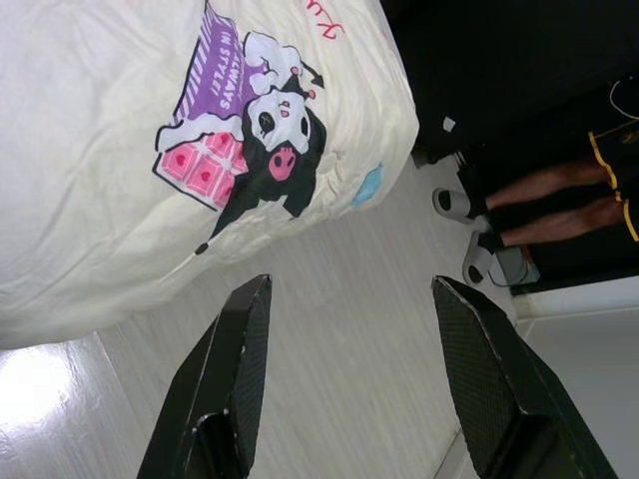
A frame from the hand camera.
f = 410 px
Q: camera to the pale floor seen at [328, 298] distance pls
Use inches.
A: 42.5 inches
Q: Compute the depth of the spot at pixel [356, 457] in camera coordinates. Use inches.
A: 40.0 inches
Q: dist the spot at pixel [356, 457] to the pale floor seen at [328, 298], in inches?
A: 16.1 inches
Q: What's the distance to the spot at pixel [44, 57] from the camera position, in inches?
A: 9.8 inches
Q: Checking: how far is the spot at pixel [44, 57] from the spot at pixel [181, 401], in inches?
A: 10.7 inches
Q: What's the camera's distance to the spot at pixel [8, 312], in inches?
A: 10.3 inches
